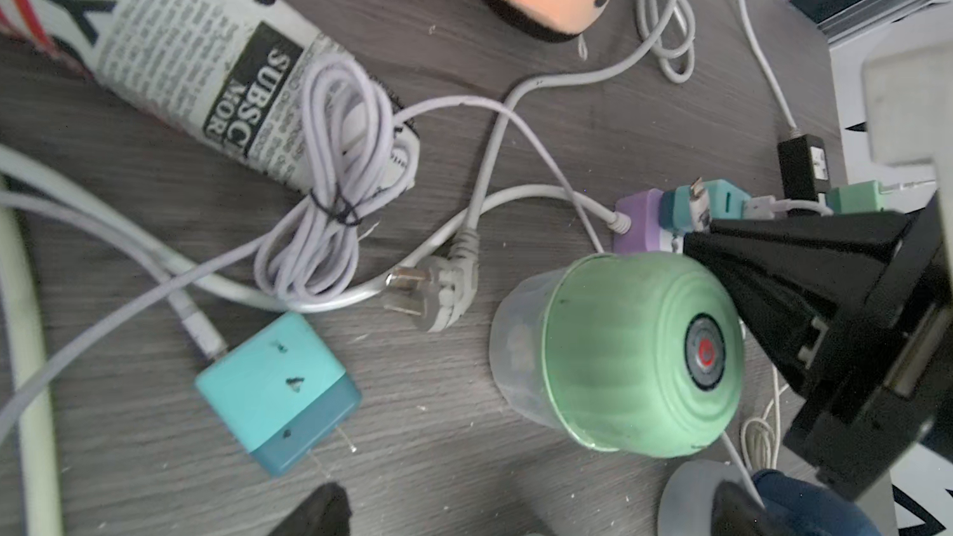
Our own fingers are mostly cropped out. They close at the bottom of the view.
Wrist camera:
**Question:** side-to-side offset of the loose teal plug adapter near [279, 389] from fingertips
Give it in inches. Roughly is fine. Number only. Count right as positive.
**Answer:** -4

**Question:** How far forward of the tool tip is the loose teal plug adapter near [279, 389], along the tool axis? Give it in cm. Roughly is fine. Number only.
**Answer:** 6

